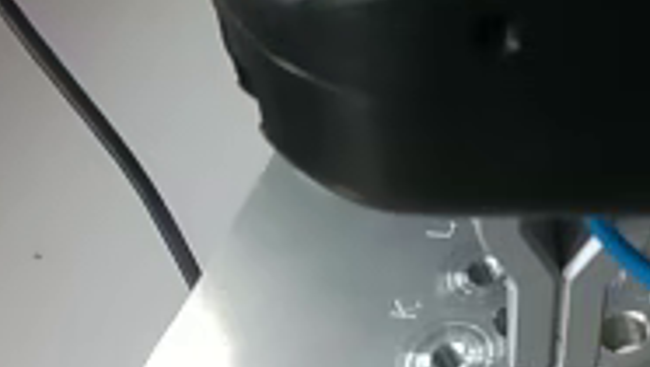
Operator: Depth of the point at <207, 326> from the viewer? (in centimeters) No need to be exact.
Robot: around 22 cm
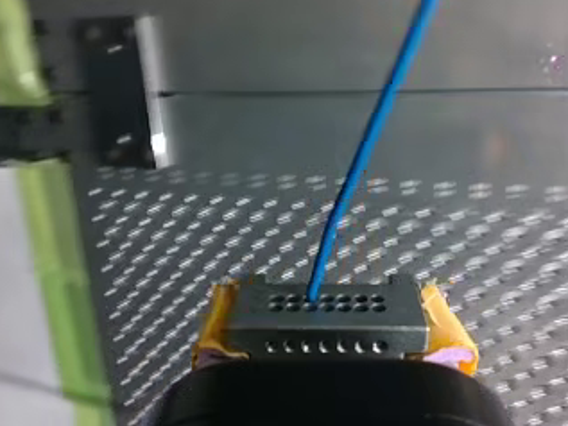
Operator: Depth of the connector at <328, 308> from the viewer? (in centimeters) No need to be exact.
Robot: around 12 cm
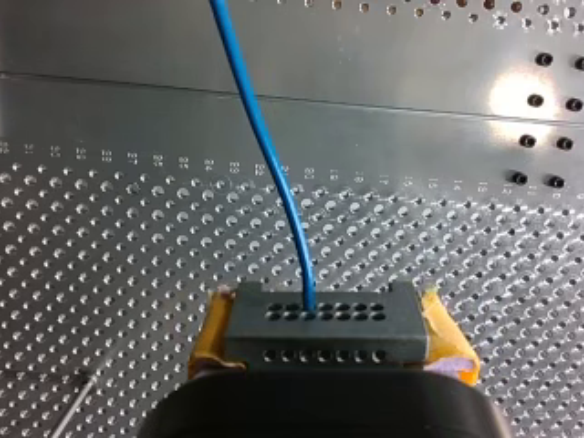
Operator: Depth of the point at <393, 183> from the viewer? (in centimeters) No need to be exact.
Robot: around 44 cm
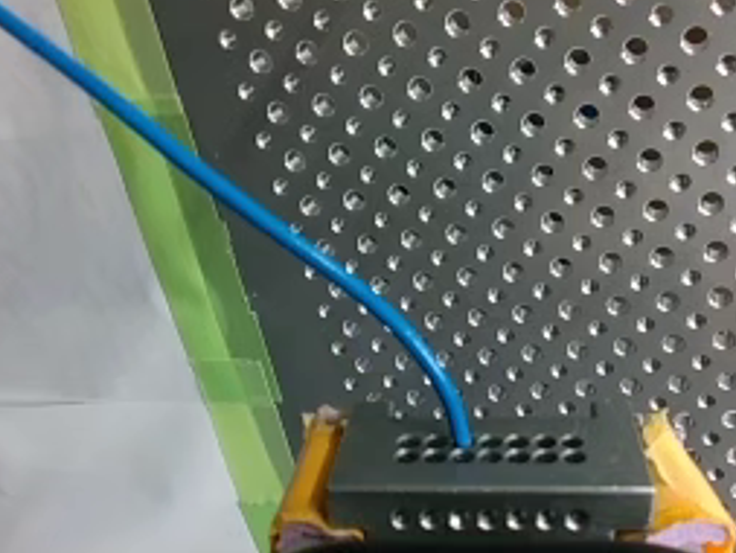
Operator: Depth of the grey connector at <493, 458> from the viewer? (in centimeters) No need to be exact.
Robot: around 12 cm
